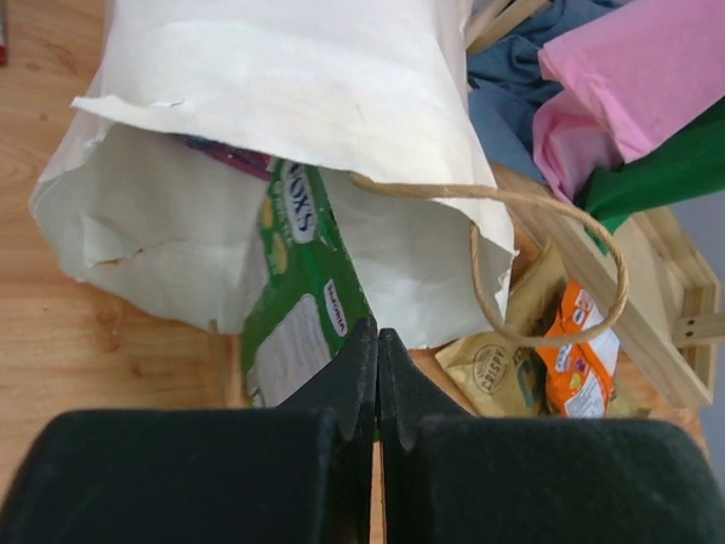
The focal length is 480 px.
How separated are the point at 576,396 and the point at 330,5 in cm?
38.0

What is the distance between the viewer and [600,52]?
0.329m

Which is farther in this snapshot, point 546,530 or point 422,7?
point 422,7

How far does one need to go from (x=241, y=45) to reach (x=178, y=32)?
23 millimetres

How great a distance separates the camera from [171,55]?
0.168 meters

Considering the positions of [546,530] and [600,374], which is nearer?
[546,530]

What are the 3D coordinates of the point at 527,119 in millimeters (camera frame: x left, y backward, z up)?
(-184, -517, 169)

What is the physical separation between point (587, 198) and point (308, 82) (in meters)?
0.428

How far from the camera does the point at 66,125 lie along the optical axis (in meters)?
0.305

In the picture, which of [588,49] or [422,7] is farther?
[588,49]

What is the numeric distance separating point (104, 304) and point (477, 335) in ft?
0.977

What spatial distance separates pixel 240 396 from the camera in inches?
12.70

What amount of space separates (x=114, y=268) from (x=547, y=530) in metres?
0.290

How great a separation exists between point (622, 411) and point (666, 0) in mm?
450

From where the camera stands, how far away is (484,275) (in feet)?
0.944

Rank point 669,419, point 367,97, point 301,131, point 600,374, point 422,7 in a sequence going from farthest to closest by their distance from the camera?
point 669,419 > point 600,374 > point 422,7 > point 367,97 > point 301,131

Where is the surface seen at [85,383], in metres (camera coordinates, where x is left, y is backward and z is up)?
(0.159, -0.275, -0.064)

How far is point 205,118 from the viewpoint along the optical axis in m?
0.161

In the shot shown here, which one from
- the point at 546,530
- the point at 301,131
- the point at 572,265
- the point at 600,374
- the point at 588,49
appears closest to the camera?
the point at 546,530

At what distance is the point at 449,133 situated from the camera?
235 millimetres

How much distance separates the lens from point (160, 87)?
161 millimetres

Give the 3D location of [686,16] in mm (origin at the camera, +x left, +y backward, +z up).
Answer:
(-204, -288, 161)

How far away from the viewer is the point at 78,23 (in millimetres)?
327
